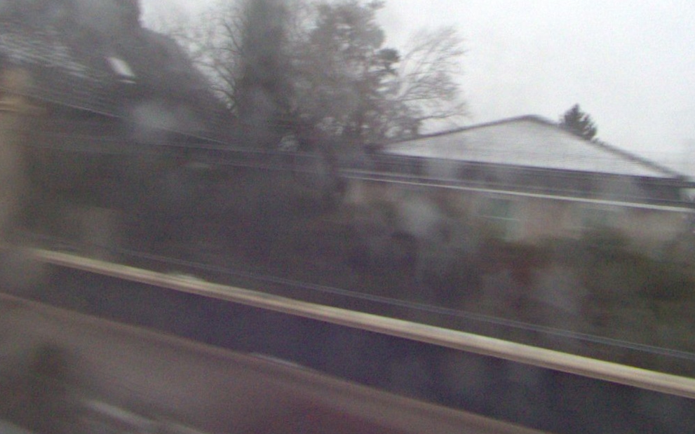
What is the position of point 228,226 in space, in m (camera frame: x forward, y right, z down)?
(7.98, -1.39, 0.10)

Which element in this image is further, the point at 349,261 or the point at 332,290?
the point at 349,261

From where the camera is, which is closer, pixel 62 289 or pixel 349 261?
pixel 62 289

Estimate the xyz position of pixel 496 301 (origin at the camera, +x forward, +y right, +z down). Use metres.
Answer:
(7.59, 1.63, 0.89)

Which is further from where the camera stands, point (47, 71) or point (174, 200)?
point (47, 71)

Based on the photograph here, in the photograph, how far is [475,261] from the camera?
25.3 feet

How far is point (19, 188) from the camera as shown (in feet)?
28.1

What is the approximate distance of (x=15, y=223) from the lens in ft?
28.0

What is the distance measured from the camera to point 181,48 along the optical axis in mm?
29509

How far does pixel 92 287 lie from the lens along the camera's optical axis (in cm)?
750

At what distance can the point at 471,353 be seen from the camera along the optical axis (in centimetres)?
543

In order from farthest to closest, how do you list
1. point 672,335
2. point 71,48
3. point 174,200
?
point 71,48 → point 174,200 → point 672,335

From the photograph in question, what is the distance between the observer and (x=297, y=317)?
626 centimetres

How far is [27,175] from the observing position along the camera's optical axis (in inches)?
350

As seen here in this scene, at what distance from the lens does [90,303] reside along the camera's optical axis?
745cm

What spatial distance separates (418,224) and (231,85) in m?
2.70

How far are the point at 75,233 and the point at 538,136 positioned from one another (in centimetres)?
1381

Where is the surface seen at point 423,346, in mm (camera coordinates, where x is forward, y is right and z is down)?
(5667, 622, 1020)

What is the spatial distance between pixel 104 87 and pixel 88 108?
2.01m

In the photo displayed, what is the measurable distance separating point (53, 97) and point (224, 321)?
1528 cm

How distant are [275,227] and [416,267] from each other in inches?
67.9

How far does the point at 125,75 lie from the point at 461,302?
19.4m

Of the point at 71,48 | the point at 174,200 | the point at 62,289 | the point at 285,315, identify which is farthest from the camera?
the point at 71,48
